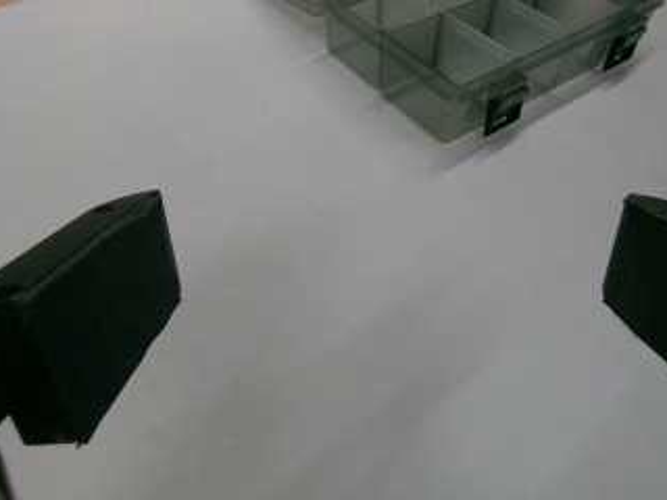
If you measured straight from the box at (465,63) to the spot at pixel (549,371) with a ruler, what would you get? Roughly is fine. 19 centimetres.
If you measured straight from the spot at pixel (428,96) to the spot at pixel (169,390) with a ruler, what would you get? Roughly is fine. 20 centimetres.
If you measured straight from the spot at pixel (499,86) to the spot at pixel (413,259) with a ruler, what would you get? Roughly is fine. 11 centimetres.
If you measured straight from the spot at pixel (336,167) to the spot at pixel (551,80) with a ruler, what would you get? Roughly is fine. 15 centimetres.
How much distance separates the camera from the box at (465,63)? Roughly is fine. 28 centimetres.
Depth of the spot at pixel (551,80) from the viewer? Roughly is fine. 28 centimetres.
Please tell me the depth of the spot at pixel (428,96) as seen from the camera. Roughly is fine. 25 centimetres.
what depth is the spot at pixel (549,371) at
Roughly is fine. 18 centimetres.
